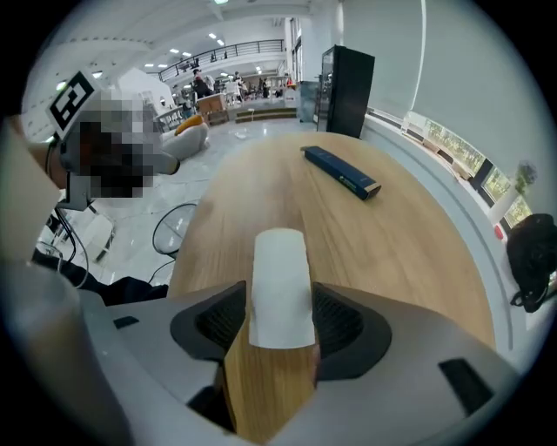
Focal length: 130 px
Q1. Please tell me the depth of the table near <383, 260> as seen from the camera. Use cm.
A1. 12.6 centimeters.

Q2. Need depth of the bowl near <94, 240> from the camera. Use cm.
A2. Bowl not visible.

